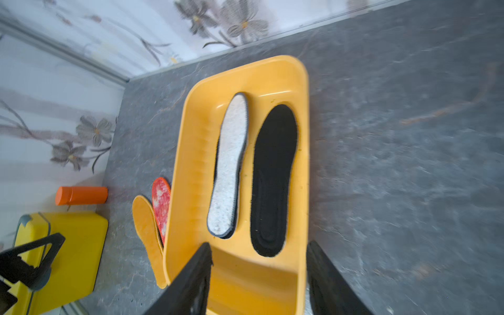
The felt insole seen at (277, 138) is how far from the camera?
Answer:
Close to 30.8 cm.
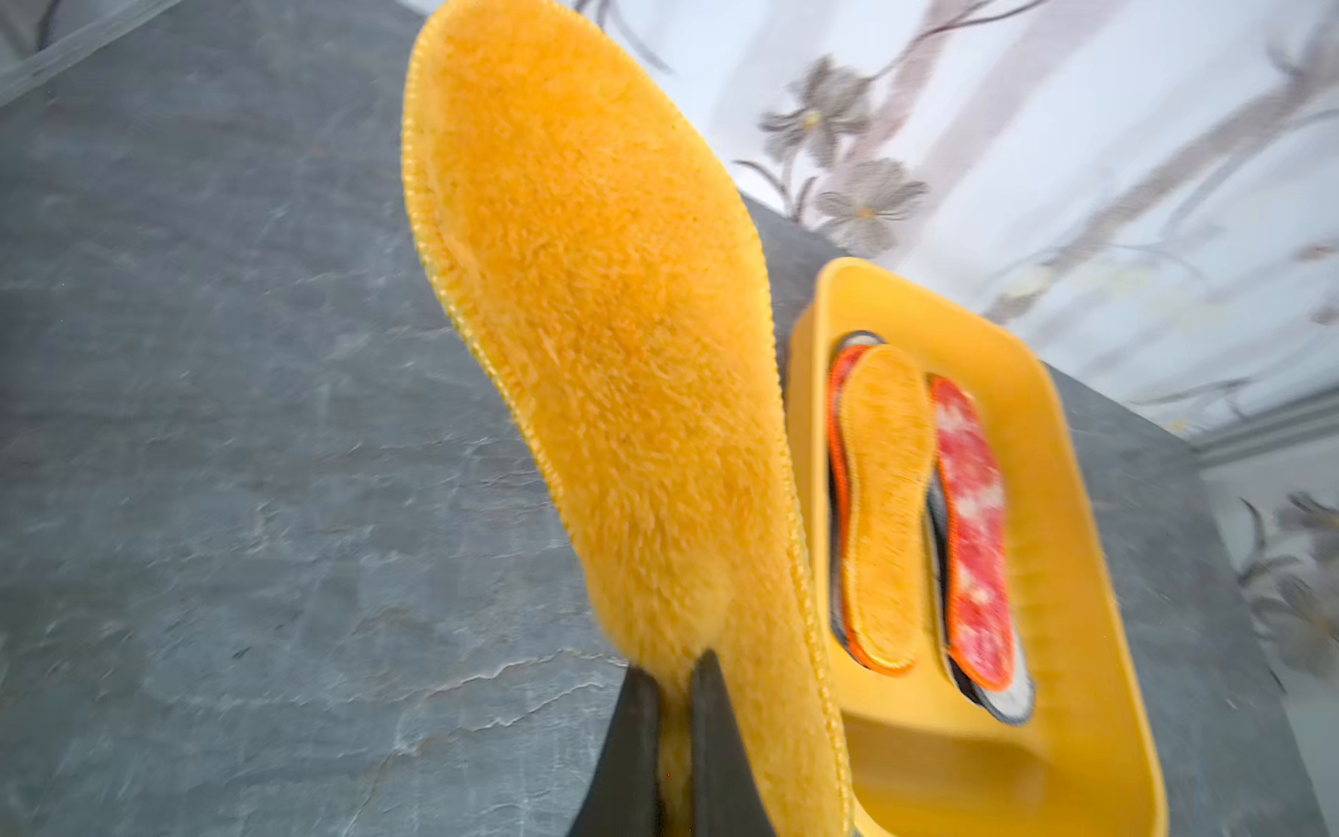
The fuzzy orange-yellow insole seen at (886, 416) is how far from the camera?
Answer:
Close to 34.9 cm.
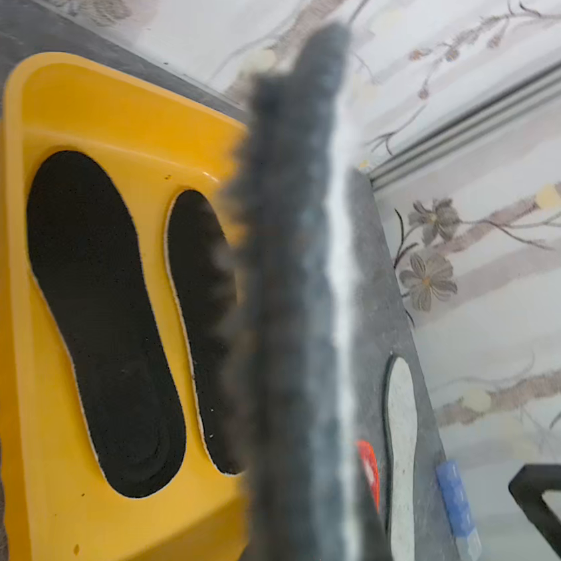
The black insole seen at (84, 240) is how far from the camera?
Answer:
Close to 31.2 cm.
